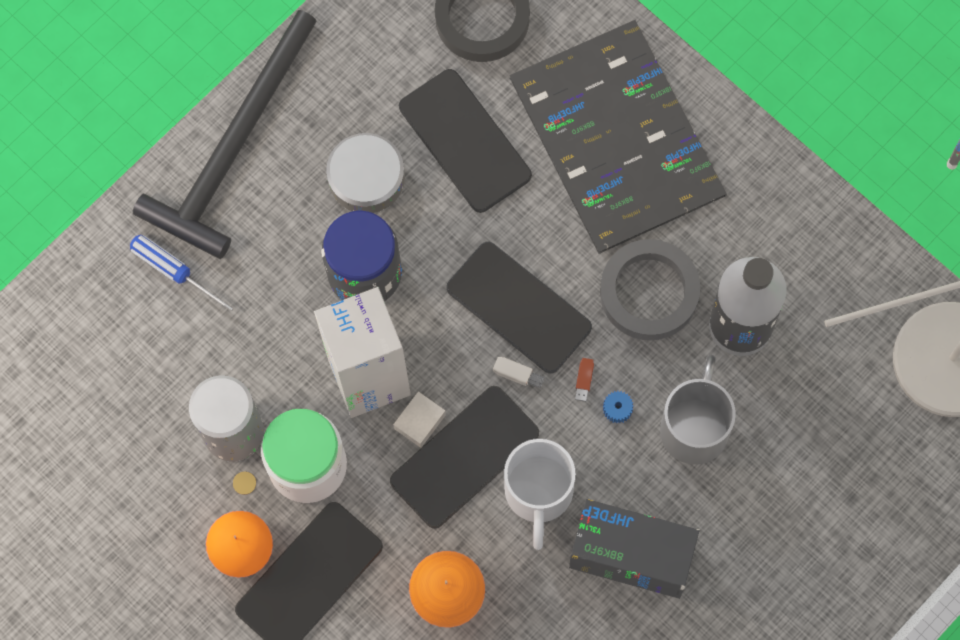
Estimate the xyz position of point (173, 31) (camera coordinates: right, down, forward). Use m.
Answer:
(-0.457, -0.430, 3.567)

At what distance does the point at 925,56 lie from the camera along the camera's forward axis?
3.539 m

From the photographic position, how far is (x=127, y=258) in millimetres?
2632

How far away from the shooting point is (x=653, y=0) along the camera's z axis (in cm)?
357.0

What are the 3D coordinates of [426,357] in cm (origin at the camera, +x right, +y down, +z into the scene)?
(-5.8, 4.1, 259.7)

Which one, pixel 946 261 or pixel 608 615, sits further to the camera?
pixel 946 261

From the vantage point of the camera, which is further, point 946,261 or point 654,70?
point 946,261

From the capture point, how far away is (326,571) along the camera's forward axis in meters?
2.526

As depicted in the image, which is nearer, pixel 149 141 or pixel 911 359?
pixel 911 359

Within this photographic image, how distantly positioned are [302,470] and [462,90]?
19.26 inches

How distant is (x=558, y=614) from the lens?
2.518 metres

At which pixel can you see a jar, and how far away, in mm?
(361, 255), 2519 mm

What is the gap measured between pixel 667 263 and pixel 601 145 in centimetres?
15.3

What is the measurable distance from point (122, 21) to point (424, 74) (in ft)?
3.342

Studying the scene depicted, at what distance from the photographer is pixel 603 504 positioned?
2.471 metres

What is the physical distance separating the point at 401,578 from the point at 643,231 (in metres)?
0.463

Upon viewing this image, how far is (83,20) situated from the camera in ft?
11.727

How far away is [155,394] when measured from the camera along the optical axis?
2.590m
